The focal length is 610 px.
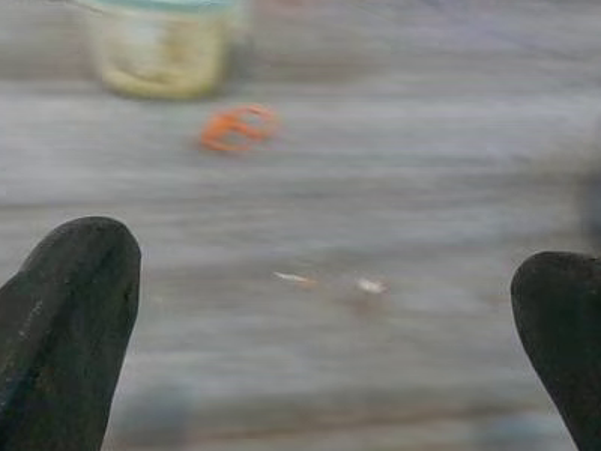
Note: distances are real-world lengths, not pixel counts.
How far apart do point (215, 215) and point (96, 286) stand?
0.367ft

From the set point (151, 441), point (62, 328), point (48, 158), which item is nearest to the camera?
point (62, 328)

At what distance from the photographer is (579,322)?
8.6 centimetres

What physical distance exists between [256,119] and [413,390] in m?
0.137

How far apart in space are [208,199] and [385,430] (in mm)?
97

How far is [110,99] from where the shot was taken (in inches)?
9.73

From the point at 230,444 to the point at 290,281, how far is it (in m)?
0.054

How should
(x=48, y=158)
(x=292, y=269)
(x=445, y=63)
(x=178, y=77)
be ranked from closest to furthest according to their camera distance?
(x=292, y=269), (x=48, y=158), (x=178, y=77), (x=445, y=63)

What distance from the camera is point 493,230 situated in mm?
203

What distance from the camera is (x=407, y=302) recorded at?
0.560 ft

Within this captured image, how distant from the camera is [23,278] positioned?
77mm

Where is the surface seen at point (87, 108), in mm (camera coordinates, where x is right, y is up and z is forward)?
(-84, 46, 238)

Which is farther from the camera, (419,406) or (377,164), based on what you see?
(377,164)

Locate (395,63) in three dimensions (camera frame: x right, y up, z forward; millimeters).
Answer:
(49, 83, 311)

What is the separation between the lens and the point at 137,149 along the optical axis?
21.9cm

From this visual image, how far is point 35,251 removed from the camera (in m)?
0.086

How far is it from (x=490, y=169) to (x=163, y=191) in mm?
124

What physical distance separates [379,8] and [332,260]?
0.253m

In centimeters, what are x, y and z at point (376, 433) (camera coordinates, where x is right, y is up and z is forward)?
(1.7, -4.7, 13.6)

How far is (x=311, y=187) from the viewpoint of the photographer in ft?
0.695

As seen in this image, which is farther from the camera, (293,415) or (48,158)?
(48,158)

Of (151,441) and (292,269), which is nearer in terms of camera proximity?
(151,441)

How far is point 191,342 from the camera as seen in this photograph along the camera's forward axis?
0.151 meters
